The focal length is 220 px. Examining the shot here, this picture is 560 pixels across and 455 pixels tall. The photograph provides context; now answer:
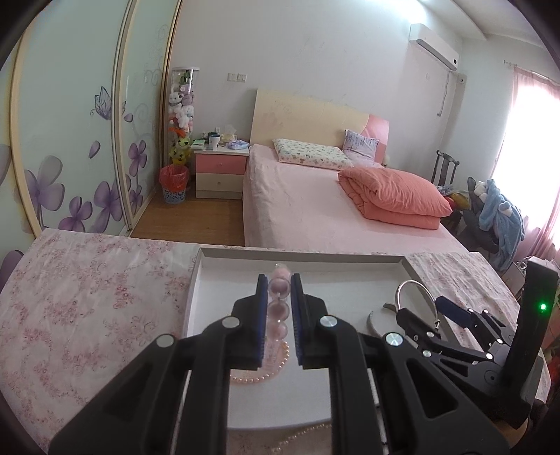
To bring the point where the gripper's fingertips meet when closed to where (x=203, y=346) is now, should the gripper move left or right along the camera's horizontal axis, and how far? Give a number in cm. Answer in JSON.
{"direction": "left", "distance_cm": 2.5}

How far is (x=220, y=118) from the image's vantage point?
175.9cm

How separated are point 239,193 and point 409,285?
5.594ft

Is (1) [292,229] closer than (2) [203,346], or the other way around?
(2) [203,346]

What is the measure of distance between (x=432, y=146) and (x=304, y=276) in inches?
122.20

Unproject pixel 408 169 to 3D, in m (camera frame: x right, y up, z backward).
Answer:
(1.705, 0.778, -2.399)

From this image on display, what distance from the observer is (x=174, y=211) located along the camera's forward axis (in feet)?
5.254

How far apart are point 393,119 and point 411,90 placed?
1.615 ft

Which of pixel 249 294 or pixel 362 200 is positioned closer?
pixel 249 294

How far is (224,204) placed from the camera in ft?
5.954

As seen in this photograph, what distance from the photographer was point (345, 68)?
1623 millimetres

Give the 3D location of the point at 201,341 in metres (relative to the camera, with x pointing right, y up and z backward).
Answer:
(-0.027, -0.039, -0.064)

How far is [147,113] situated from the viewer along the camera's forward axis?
4.201 feet

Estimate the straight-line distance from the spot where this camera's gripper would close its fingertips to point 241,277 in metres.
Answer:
0.148

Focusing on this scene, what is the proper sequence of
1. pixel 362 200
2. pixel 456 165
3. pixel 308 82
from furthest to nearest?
1. pixel 456 165
2. pixel 308 82
3. pixel 362 200

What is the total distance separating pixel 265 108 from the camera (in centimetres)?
172.1

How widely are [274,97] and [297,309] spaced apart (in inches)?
78.84

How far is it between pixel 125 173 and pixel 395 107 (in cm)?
267.2

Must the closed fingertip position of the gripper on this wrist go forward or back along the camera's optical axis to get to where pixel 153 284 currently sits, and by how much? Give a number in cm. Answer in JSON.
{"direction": "forward", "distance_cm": 10.0}

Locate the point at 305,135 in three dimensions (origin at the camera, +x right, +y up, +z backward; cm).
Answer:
(25.4, 88.7, -192.2)

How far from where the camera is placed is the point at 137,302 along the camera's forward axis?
20.3 cm

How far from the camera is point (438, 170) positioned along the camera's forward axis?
202.4 cm

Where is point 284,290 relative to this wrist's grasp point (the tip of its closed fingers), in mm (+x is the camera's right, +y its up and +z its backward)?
(3, -1, 9)

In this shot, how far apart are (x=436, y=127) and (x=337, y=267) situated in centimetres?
306.7

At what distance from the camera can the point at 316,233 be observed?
36.85 inches

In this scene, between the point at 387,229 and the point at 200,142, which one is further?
the point at 200,142

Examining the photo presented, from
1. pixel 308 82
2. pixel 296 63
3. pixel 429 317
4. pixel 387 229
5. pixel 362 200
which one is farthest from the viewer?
pixel 308 82
